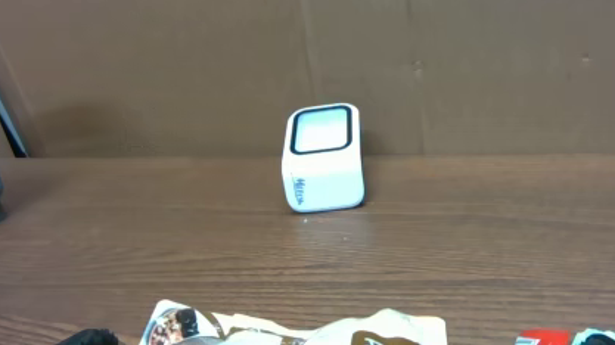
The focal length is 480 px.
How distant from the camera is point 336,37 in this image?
620 millimetres

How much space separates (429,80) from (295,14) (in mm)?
196

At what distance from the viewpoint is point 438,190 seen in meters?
0.533

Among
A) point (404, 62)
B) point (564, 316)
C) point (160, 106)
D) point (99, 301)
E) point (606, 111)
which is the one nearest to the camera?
point (564, 316)

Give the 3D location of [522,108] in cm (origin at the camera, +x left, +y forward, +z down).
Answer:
(-25.9, 55.5, -7.7)

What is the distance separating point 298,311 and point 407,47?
35.5 centimetres

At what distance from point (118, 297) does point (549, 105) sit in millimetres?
508

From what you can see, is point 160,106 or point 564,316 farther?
point 160,106

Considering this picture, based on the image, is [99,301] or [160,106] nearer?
[99,301]

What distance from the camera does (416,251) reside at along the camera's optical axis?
1.432ft

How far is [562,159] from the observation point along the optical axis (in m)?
0.544

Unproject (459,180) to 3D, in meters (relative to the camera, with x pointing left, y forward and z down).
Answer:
(-0.178, 0.545, 0.009)

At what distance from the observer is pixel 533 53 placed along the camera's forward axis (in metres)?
0.524

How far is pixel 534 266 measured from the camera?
0.382 meters

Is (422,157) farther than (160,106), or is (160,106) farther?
(160,106)

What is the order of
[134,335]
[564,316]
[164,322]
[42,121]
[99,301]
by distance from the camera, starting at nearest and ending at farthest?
[564,316]
[164,322]
[134,335]
[99,301]
[42,121]

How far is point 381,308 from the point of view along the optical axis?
1.237 ft

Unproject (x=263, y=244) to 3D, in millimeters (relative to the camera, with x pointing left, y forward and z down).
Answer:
(45, 503, 74)

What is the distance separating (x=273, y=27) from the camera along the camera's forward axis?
0.654m

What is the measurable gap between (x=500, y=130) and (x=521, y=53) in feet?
0.317

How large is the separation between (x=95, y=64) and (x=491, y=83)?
641mm

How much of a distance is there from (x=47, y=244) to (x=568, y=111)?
64.1 cm

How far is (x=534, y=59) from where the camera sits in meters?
0.526
